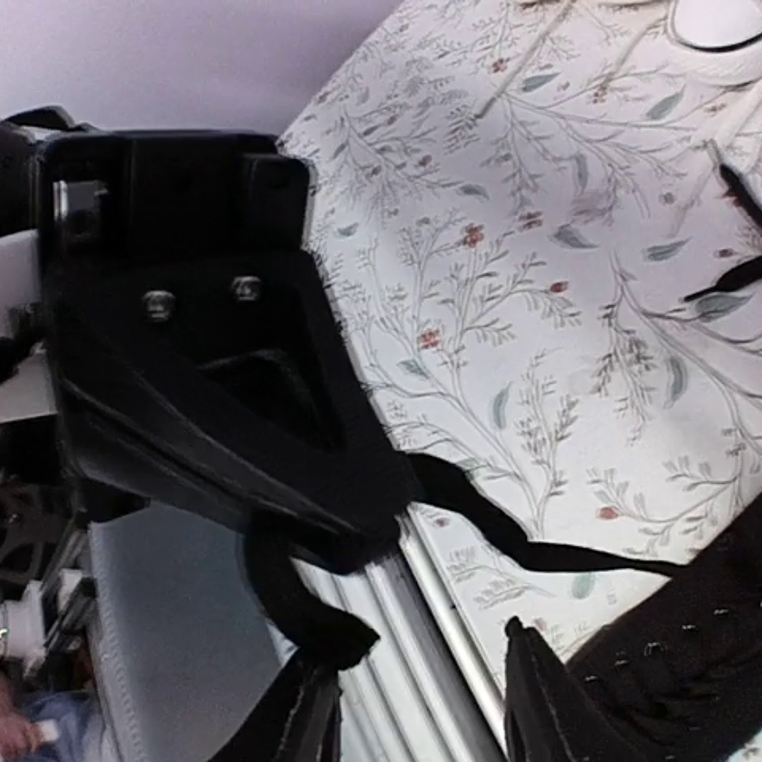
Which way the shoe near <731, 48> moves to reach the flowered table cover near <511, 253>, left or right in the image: left.
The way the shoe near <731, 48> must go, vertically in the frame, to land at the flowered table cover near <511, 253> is down.
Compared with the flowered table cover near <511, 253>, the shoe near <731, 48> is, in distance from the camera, closer.
